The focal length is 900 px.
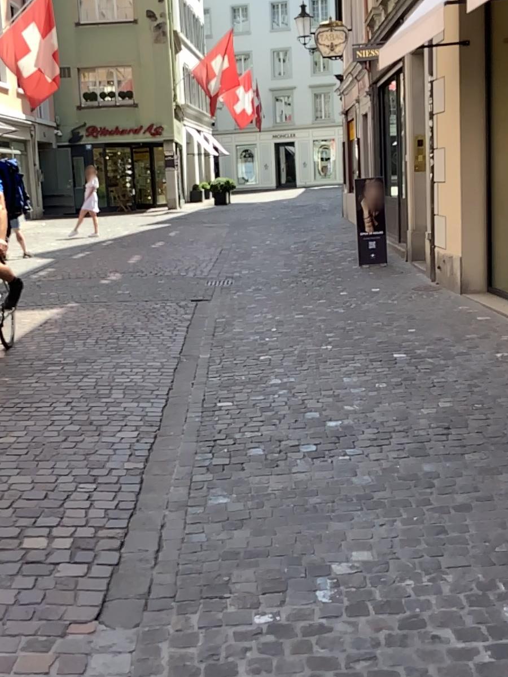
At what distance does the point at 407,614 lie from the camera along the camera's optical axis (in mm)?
3004

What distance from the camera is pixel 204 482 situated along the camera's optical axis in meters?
4.34

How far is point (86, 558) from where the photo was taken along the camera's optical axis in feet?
11.7

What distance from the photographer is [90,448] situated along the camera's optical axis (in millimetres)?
4805

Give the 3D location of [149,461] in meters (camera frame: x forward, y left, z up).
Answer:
(4.64, 0.54, -0.63)

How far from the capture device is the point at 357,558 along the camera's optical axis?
11.3ft

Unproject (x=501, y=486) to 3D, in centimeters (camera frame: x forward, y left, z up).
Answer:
(406, -110, -66)

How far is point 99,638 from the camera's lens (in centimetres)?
297

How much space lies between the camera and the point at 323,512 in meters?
3.92

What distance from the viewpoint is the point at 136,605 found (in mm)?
3190

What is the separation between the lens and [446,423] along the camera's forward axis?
4990mm

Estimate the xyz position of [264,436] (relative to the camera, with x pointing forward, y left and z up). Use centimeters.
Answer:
(495, -5, -53)
